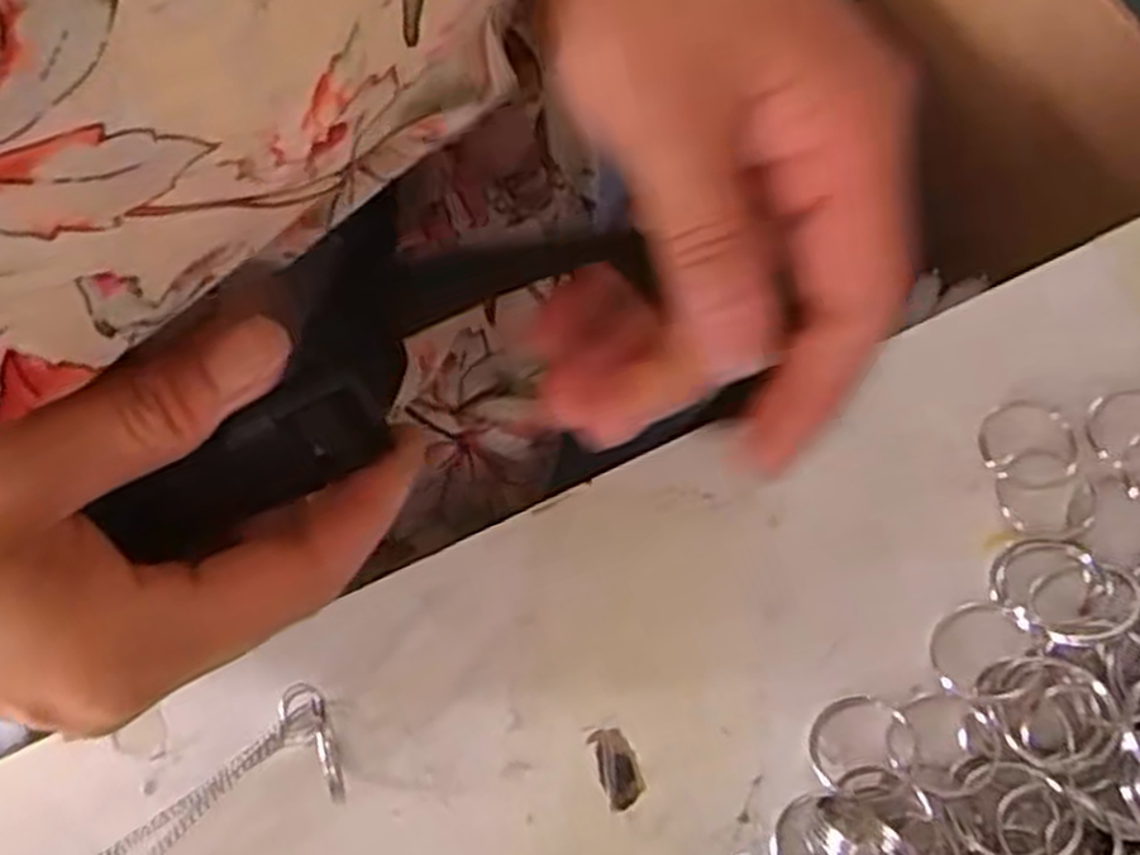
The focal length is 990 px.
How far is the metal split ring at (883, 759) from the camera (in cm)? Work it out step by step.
Endpoints: (807, 743), (915, 743)
Physical size ≈ 2.5 cm
Size in the image = 915 - 807 = 108 px
Depth = focal length × physical size / size in the image = 990 × 2.5 / 108 = 22.9 cm
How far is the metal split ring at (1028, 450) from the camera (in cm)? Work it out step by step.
Endpoints: (977, 444), (1079, 444)
Physical size ≈ 2.6 cm
Size in the image = 1079 - 977 = 102 px
Depth = focal length × physical size / size in the image = 990 × 2.6 / 102 = 25.2 cm
